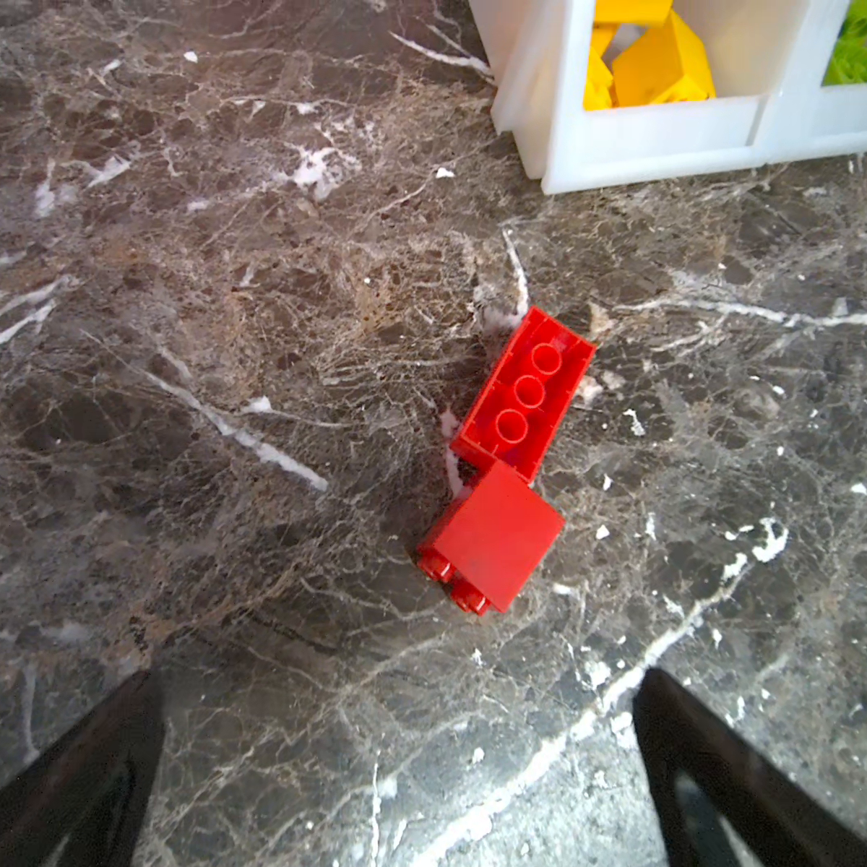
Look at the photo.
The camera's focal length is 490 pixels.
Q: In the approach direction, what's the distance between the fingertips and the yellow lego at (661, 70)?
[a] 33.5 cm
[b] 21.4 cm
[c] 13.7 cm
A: b
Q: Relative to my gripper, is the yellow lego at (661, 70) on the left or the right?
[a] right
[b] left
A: a
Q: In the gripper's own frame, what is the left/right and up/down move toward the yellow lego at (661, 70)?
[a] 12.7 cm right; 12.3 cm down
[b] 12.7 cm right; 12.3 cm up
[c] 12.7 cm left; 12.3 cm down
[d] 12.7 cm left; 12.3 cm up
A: b
